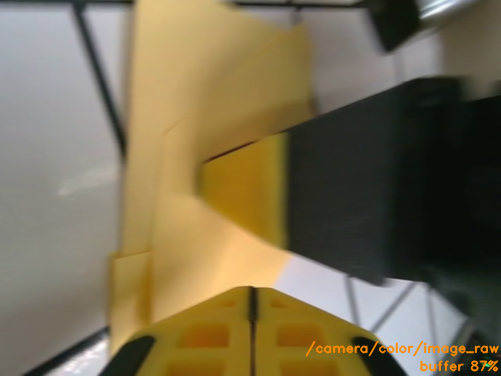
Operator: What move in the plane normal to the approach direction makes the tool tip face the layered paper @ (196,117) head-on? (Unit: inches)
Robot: 0.9 inches left, 1.7 inches up
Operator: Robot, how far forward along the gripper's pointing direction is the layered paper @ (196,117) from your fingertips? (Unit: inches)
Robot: 2.0 inches
